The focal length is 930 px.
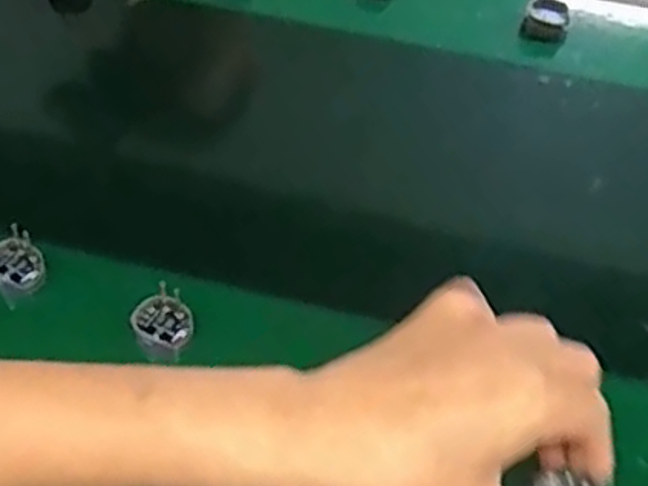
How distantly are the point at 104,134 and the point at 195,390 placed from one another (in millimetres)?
797

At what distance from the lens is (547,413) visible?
33.0 cm

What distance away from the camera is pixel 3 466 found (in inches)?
12.62

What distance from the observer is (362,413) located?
0.327 m

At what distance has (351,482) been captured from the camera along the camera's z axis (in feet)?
1.039

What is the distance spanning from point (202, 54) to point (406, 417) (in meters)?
0.777

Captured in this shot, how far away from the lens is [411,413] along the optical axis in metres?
0.326

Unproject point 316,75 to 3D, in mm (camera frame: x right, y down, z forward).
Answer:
(-9, -189, 1081)

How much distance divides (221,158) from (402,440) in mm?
858

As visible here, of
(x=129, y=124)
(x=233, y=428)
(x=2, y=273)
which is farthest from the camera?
(x=129, y=124)

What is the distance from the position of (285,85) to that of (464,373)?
31.32 inches

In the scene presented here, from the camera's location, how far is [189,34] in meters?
1.013

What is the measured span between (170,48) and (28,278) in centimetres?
60.3

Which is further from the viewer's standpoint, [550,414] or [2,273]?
[2,273]

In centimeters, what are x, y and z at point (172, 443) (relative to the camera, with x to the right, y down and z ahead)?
(-5.2, 6.9, 31.4)

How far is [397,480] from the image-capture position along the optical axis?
0.316 m

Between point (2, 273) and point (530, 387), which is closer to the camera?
point (530, 387)

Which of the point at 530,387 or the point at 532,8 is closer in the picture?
the point at 530,387

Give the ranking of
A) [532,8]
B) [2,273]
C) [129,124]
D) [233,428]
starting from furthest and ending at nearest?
[129,124]
[532,8]
[2,273]
[233,428]

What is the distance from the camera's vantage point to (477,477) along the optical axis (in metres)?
0.328

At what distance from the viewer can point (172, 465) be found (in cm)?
31.8

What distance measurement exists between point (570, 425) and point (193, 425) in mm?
140

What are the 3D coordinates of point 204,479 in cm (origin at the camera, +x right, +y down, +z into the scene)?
(-4.2, 8.3, 31.9)
